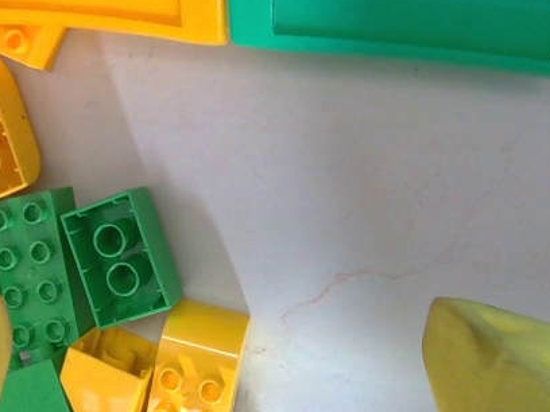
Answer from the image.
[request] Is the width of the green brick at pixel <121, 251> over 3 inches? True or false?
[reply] false
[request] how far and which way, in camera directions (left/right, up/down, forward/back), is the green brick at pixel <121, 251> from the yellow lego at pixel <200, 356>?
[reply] left by 1.2 inches, up by 1.5 inches and forward by 0.2 inches
